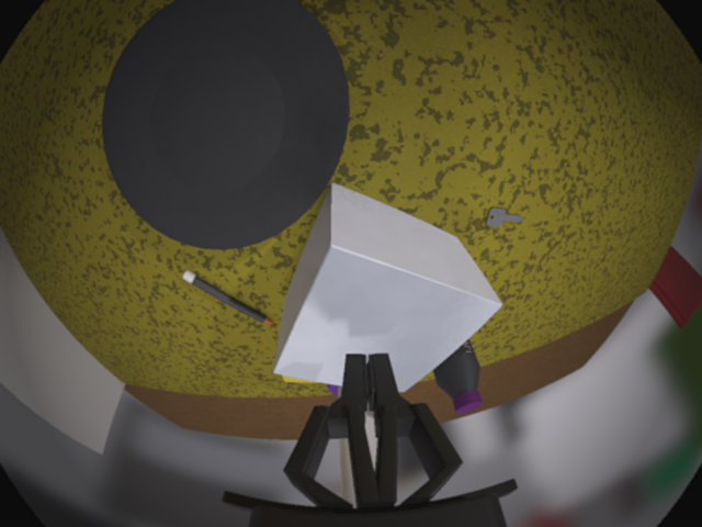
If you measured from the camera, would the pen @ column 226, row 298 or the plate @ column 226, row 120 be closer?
The plate, it seems.
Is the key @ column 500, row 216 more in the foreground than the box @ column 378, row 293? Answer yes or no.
no
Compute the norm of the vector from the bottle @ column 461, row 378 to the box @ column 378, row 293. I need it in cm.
It's about 15cm.
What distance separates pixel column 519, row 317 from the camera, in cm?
Roughly 33cm from the viewpoint.
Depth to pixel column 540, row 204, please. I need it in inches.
Close to 8in.
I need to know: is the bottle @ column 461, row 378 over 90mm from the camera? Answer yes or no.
yes
